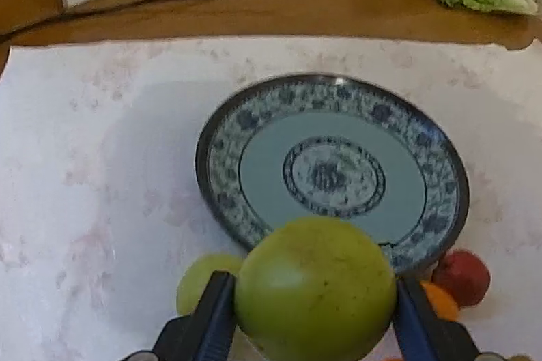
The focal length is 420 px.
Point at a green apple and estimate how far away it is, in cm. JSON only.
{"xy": [316, 295], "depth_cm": 9.9}
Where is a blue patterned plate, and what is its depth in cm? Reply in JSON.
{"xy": [227, 146], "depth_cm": 26.7}
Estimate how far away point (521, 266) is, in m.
0.251
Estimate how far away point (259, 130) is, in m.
0.286
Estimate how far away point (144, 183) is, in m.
0.248
